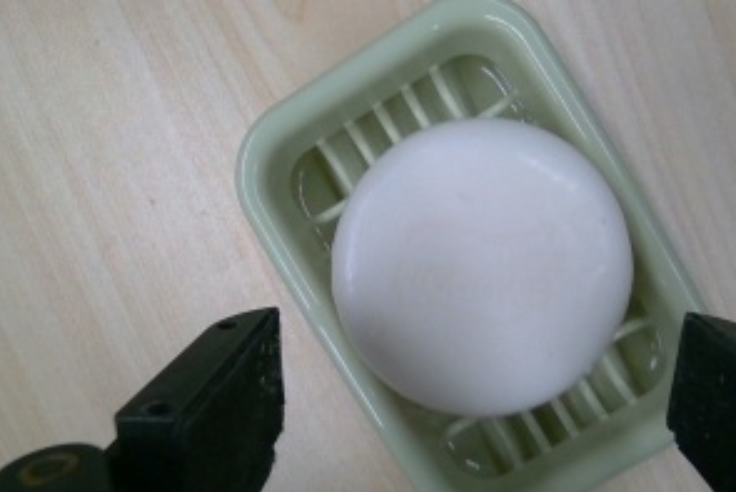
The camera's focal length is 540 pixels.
**Question:** Please check if the rounded white soap's width goes beyond 3 cm. Answer yes or no.
**Answer:** Yes.

